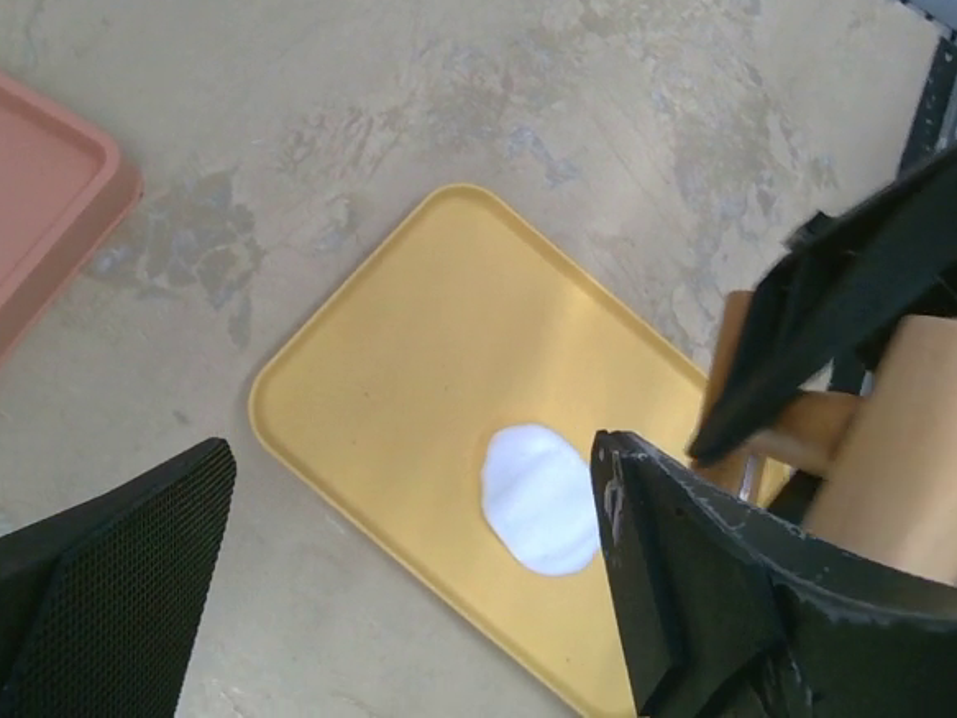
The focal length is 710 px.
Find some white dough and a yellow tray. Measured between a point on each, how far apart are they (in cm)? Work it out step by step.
White dough: at (537, 488), depth ≈ 43.0 cm
Yellow tray: at (470, 339), depth ≈ 45.7 cm
Difference across the image ≈ 9.9 cm
Depth difference = 45.7 − 43.0 = 2.7 cm
Total distance = √(difference across the image² + depth difference²) = √(9.9² + 2.7²) = 10.3 cm
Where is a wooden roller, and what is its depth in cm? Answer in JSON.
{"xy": [952, 418], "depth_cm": 13.7}
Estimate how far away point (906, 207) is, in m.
0.191
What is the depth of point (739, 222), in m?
0.532
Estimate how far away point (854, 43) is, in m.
0.612
